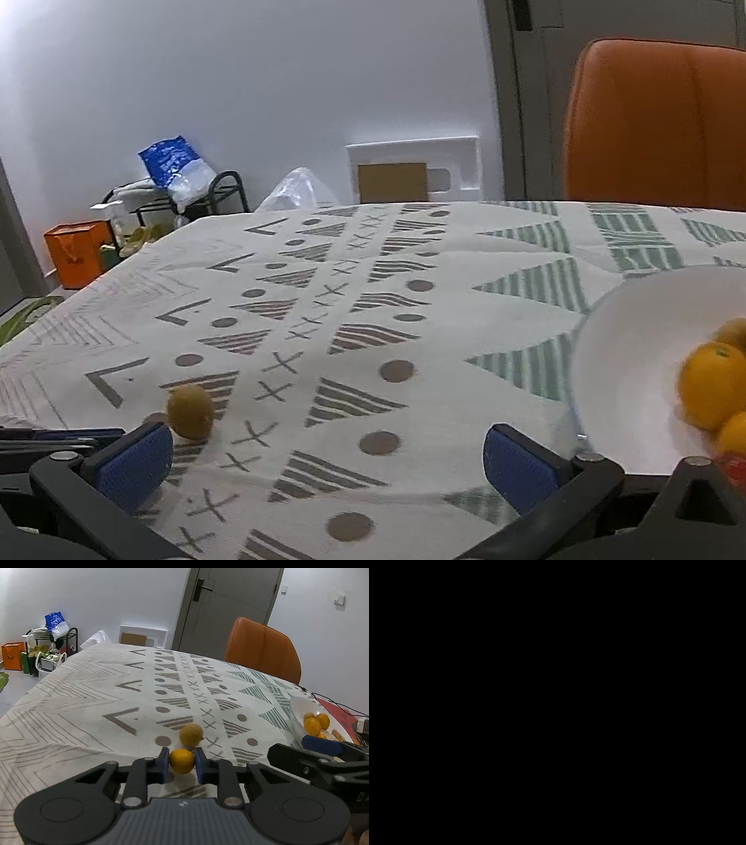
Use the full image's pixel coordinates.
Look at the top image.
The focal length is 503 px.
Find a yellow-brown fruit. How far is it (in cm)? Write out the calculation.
Position in the image: (189, 411)
Edges: (189, 383), (189, 444)
Span in the image = 444 - 383 = 61 px
True span ~ 3.1 cm
Depth = focal length * true span / span in the image = 503 * 3.1 / 61 = 25.6 cm
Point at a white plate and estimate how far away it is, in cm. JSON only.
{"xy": [640, 326], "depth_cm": 21.1}
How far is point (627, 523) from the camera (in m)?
0.07
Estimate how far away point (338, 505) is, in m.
0.20
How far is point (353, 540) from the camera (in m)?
0.18
